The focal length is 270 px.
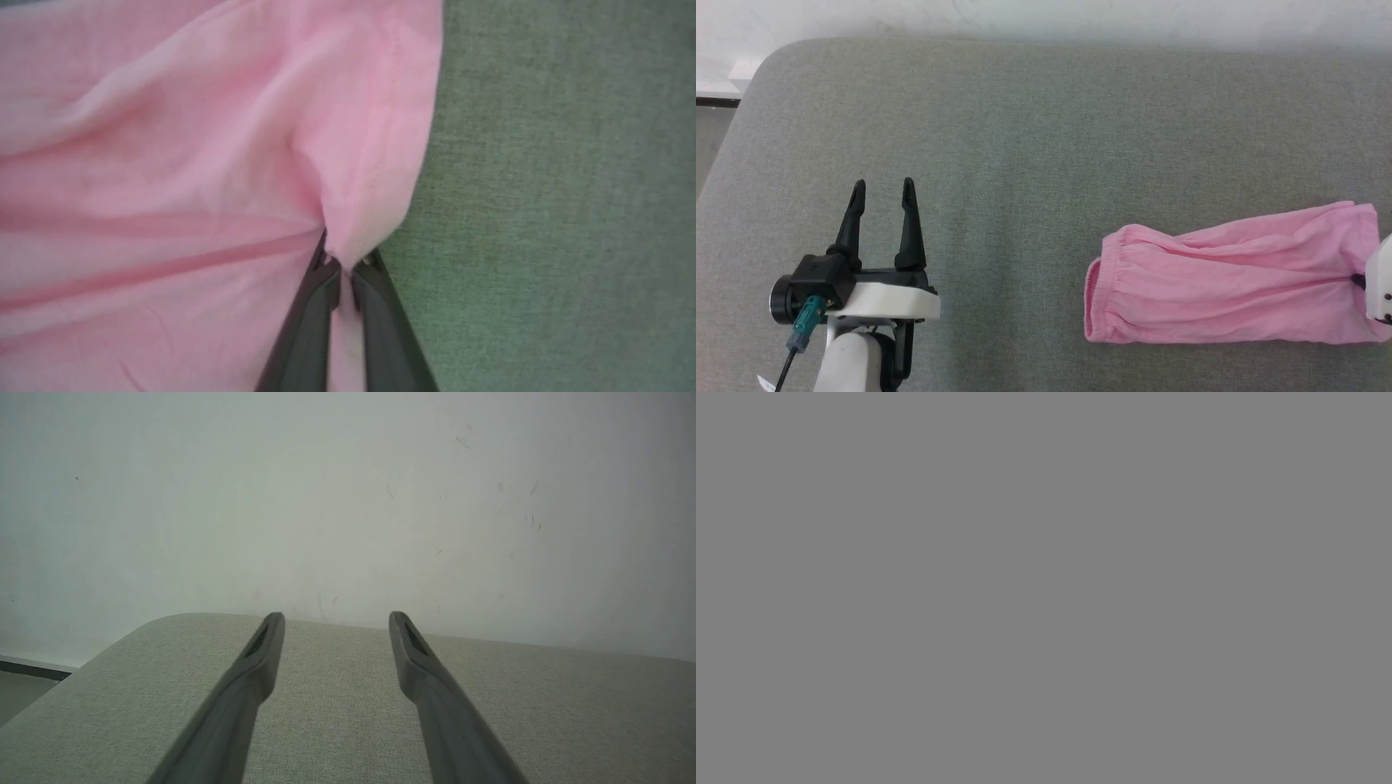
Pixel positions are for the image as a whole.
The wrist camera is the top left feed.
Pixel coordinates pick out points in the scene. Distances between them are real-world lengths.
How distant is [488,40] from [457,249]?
0.244 feet

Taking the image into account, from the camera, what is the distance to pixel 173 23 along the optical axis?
0.268ft

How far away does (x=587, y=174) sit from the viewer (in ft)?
0.325

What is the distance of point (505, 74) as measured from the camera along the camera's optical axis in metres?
0.093

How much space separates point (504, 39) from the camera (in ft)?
0.299

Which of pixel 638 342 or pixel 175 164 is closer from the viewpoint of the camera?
pixel 175 164

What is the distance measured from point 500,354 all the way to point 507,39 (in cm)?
12.2

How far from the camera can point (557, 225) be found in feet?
0.331

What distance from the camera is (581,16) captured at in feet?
0.303

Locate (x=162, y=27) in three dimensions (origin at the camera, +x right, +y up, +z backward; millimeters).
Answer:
(-58, 53, -82)

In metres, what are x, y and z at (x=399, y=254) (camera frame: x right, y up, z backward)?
(0.020, -0.022, -0.099)

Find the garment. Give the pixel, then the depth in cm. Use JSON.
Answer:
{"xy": [179, 163], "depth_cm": 8.9}

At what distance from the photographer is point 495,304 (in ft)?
0.344

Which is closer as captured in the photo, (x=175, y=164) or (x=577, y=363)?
(x=175, y=164)

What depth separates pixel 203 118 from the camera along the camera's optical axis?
0.294 feet

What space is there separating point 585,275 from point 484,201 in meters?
0.056

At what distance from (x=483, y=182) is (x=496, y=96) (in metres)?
0.031
